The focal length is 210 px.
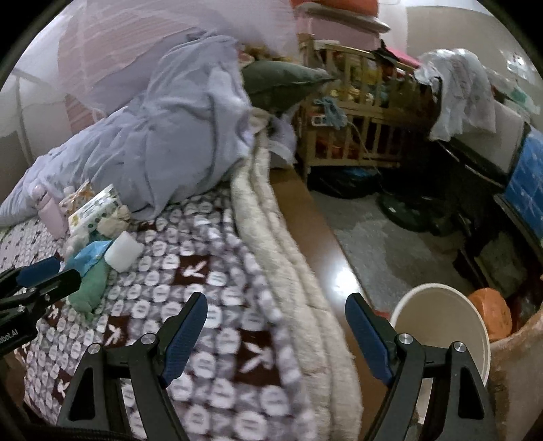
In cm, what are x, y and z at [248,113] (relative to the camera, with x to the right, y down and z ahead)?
(-3.7, -19.0, 27.0)

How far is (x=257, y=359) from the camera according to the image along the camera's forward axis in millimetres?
164

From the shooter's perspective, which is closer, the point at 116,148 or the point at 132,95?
the point at 116,148

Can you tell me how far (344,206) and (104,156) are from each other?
1.062m

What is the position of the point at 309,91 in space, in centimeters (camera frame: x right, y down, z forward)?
(7.4, -30.7, 34.6)

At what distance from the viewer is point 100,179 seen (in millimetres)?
298

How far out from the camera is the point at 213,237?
0.275m

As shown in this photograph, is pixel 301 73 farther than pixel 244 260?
Yes

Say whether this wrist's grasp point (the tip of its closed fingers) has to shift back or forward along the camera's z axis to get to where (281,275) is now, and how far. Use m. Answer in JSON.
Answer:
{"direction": "forward", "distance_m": 0.070}

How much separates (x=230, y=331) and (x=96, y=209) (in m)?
0.311

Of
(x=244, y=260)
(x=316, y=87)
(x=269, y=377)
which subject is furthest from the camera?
(x=316, y=87)

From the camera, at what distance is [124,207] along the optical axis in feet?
0.952

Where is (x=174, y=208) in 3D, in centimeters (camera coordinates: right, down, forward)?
(-17.8, -5.8, 34.7)

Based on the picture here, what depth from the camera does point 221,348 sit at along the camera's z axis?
6.99 inches

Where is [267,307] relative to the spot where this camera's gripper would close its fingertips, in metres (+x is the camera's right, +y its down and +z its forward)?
(-0.005, 0.022, 0.047)

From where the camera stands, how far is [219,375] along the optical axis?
15.6 cm

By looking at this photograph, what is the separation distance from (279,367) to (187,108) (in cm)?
34.8

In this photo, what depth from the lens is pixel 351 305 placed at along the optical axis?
0.348 feet

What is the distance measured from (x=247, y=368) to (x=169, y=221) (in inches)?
10.77

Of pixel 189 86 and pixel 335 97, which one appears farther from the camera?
pixel 335 97

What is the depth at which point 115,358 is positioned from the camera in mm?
56

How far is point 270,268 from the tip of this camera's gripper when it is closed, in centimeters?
7.8

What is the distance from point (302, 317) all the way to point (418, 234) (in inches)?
41.78

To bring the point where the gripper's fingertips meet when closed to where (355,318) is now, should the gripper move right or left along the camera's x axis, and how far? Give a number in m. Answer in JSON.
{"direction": "right", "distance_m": 0.043}

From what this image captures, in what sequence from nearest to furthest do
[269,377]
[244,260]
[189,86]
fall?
1. [269,377]
2. [244,260]
3. [189,86]

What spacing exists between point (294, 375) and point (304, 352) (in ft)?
0.072

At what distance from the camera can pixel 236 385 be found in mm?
145
